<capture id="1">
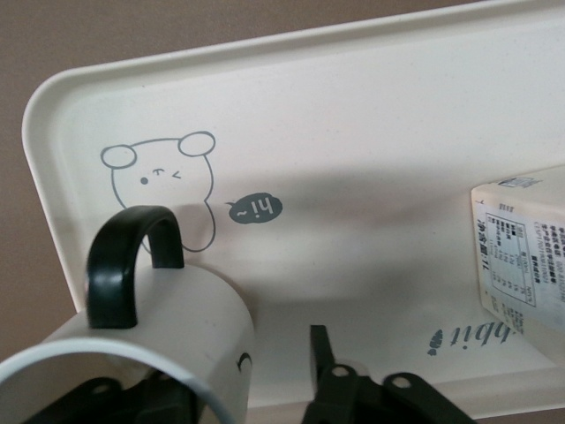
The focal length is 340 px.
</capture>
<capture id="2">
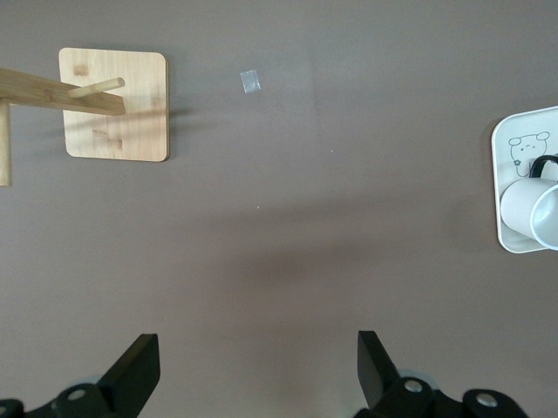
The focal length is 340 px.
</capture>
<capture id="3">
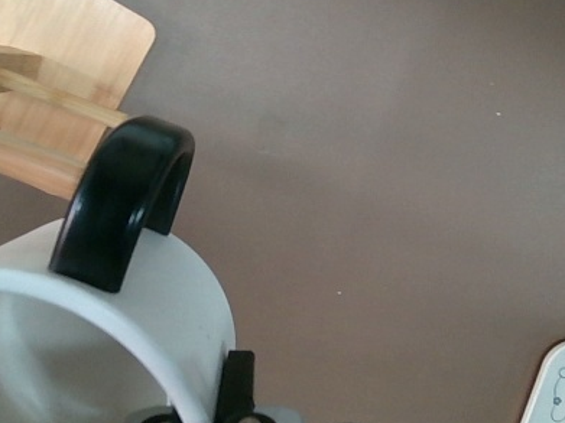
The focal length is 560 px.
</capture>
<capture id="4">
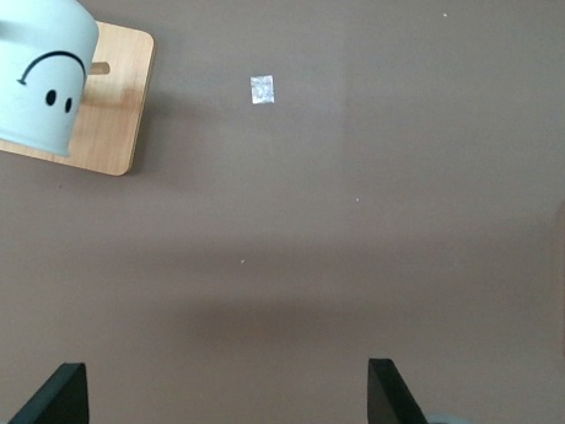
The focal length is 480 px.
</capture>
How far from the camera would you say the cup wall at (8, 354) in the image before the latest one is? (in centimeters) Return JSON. {"result_cm": 17.5}
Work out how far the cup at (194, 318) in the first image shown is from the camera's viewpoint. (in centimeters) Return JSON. {"result_cm": 13.7}
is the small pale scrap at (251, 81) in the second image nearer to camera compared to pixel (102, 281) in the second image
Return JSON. {"result": true}
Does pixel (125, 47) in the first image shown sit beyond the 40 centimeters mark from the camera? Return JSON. {"result": false}
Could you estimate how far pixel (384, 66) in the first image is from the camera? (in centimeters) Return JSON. {"result_cm": 16.5}
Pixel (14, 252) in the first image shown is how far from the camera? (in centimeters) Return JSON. {"result_cm": 18.7}
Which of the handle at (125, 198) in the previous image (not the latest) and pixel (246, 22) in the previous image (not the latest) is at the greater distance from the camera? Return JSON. {"result": "pixel (246, 22) in the previous image (not the latest)"}
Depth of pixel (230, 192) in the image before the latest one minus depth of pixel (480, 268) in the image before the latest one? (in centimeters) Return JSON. {"result_cm": -7.8}
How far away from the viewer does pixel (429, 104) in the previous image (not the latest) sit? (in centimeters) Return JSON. {"result_cm": 50.6}
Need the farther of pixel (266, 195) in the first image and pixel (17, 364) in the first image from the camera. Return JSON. {"result": "pixel (266, 195) in the first image"}
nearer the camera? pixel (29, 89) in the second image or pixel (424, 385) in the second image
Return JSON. {"result": "pixel (424, 385) in the second image"}
